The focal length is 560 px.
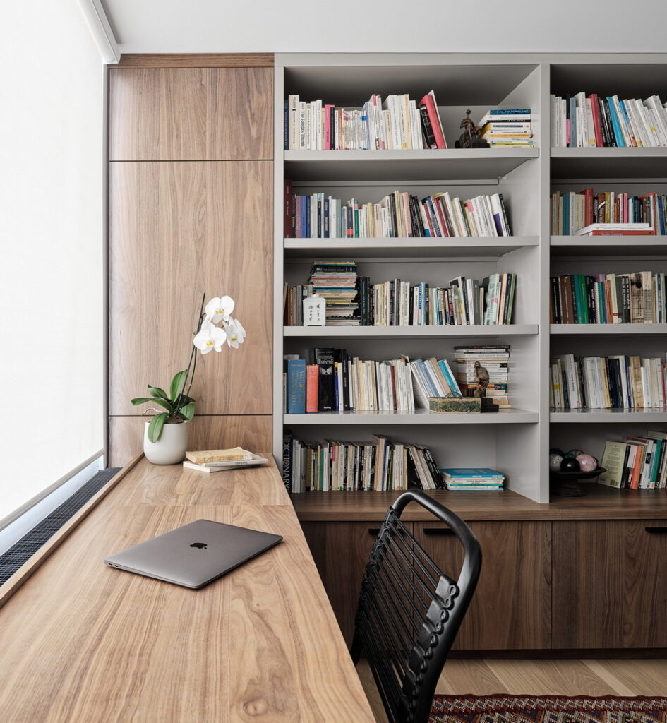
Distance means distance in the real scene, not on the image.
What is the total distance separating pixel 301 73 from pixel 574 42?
1135mm

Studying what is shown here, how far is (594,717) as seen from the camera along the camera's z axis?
1.89m

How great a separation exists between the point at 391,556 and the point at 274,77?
201cm

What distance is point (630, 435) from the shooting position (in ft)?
9.02

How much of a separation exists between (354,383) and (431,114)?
1206 millimetres

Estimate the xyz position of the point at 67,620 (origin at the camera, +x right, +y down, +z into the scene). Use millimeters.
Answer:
(-438, 426, 921)

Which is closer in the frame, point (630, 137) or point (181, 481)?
point (181, 481)

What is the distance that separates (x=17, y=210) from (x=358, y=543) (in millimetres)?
1639

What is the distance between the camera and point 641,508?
225 centimetres

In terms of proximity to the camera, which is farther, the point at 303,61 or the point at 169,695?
the point at 303,61

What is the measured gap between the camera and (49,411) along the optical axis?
170 centimetres

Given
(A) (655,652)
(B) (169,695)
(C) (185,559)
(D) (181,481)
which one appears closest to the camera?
(B) (169,695)

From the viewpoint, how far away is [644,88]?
2.61 meters

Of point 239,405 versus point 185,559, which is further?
point 239,405

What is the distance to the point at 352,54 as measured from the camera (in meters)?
2.35

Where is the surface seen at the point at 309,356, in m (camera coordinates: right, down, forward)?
(-0.12, -0.02, 2.69)

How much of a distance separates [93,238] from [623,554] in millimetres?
2468

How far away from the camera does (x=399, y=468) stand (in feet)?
8.21

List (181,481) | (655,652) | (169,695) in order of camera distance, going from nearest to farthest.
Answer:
1. (169,695)
2. (181,481)
3. (655,652)

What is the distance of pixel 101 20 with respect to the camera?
205 centimetres

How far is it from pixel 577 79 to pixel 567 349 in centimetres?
122

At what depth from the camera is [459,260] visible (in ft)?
8.90

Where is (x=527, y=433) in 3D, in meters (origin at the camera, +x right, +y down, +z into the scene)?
(0.85, 0.31, 2.44)
